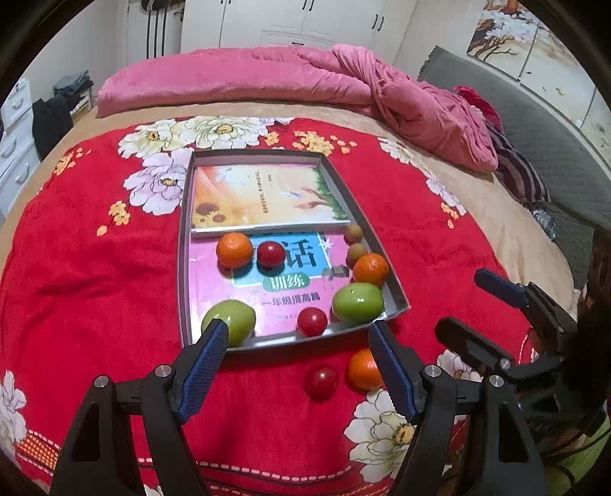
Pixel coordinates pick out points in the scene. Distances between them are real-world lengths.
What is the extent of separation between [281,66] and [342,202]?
599 mm

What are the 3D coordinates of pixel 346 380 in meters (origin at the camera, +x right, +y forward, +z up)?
(0.045, 0.207, -0.117)

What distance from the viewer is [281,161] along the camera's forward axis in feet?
1.22

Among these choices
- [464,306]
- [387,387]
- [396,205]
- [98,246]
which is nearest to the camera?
[387,387]

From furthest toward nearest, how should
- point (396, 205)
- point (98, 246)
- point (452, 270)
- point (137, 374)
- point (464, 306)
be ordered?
point (396, 205) > point (452, 270) > point (464, 306) > point (98, 246) > point (137, 374)

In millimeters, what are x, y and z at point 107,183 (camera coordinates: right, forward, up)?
(-307, 263, 123)

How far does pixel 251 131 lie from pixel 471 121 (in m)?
1.06

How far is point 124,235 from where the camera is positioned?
0.745 ft

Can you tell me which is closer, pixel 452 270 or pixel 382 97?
pixel 452 270

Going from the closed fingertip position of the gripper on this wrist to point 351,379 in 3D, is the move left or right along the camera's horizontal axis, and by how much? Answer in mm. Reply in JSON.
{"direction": "right", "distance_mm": 48}

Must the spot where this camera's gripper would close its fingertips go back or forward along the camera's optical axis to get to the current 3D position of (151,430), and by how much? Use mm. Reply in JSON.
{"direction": "back", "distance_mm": 86}

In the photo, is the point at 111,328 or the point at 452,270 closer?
the point at 111,328

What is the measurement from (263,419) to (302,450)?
0.05 metres

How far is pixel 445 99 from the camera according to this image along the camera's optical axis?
64.0 centimetres

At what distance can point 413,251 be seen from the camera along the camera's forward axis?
0.32 metres

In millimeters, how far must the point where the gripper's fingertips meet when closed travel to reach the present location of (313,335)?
83

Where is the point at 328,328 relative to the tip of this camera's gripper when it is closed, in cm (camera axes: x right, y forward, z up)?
(2.8, 9.9, -3.3)

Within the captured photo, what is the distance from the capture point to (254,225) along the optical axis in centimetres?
27.2

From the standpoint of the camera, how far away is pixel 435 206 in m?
0.40

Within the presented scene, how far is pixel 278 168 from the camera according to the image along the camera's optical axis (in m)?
0.36

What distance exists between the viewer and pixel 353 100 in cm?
66.1

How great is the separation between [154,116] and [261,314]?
0.59 metres

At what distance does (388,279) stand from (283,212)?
6.11 inches

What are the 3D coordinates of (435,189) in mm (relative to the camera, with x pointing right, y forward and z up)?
(294, 436, 156)

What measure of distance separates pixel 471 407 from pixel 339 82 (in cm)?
84.8

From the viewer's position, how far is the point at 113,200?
0.818ft
